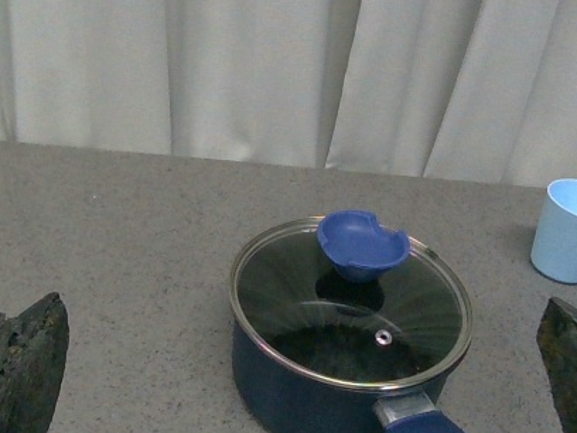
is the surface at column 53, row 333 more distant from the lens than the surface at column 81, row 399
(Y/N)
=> N
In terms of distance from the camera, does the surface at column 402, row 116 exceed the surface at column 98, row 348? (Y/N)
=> Y
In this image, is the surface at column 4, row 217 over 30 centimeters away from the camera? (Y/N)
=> Y
